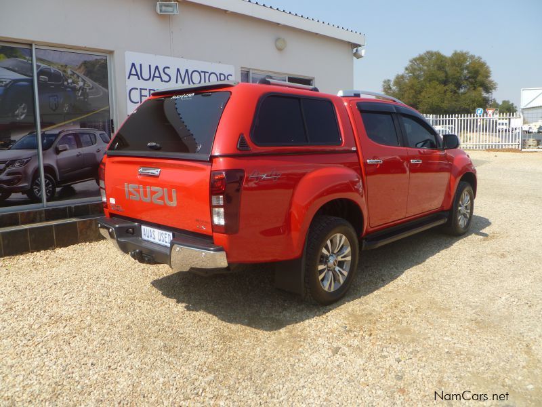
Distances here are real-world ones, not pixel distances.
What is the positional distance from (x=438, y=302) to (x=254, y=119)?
7.80 feet

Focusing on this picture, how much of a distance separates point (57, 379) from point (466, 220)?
558cm

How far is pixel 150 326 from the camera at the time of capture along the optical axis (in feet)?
12.0

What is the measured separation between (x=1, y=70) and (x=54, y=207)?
2024 mm

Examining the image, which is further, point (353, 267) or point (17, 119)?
point (17, 119)

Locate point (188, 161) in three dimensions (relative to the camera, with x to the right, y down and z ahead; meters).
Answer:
(-0.63, -0.32, 3.30)

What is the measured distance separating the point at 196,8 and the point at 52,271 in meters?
5.63

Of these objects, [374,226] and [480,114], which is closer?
[374,226]

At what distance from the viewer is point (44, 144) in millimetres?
6570

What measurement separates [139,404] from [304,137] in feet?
7.79

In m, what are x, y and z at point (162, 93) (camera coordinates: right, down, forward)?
(-0.99, -1.01, 4.02)

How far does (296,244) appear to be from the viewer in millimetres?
3494

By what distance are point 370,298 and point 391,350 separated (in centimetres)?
98

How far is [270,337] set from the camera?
3445 mm

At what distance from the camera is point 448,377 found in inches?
113

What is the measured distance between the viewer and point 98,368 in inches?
119

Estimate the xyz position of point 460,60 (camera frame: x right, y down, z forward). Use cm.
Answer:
(2243, -1697, 5175)

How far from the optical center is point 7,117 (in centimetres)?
620

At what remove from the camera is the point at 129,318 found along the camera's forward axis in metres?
3.81

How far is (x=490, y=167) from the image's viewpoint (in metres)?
16.2

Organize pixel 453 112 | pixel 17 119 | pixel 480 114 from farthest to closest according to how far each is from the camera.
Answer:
pixel 453 112 > pixel 480 114 > pixel 17 119

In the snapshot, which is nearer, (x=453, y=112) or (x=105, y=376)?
(x=105, y=376)

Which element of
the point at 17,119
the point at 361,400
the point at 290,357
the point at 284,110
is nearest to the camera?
the point at 361,400
